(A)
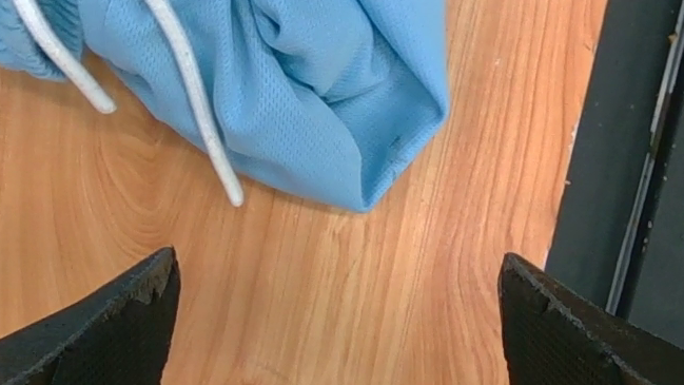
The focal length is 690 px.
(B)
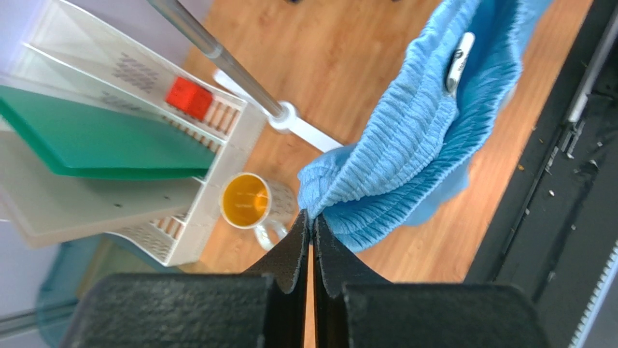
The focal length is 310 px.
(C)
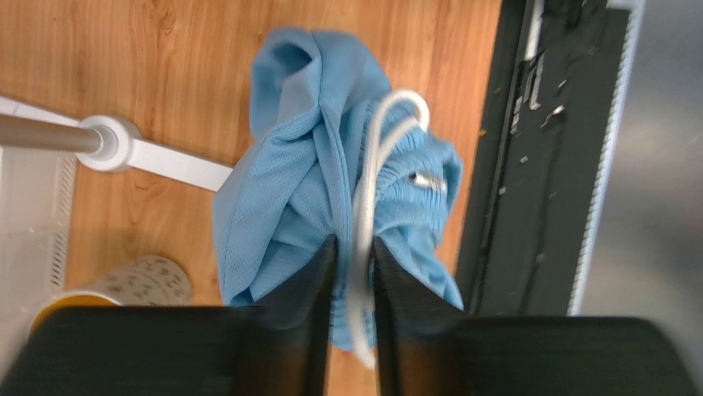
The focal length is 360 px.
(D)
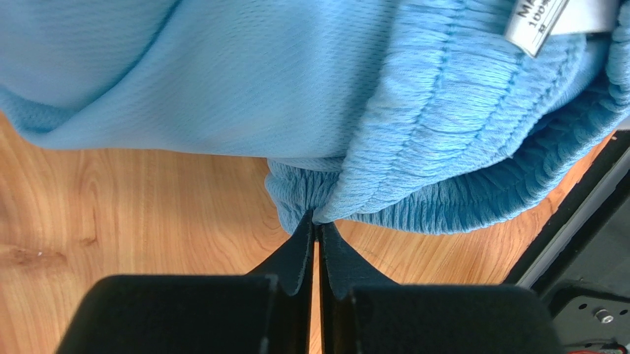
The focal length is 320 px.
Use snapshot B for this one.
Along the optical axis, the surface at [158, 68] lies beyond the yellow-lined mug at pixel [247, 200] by 0.10 m.
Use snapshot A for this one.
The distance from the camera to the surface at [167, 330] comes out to 0.14 m.
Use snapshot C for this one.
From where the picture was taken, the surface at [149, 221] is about 0.40 m away.
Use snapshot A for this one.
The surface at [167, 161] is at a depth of 0.28 m.
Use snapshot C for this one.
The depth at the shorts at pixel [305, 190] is 0.14 m.
